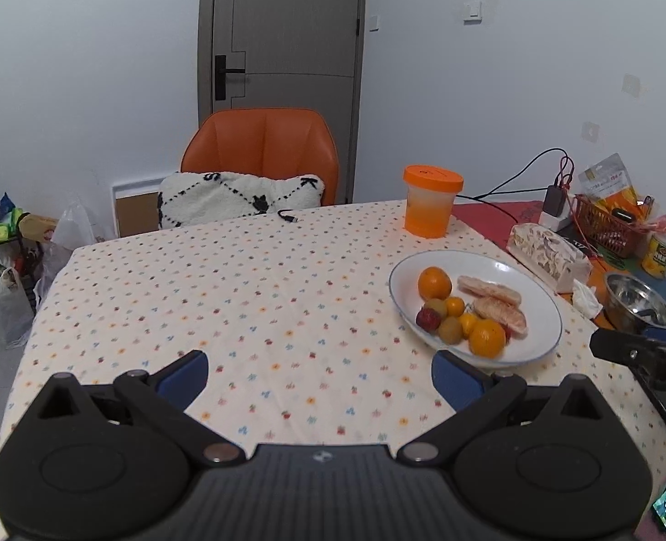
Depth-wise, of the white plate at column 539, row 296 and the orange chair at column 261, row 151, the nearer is the white plate.
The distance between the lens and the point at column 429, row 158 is 1.35 m.
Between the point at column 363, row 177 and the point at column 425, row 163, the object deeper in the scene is the point at column 363, row 177.
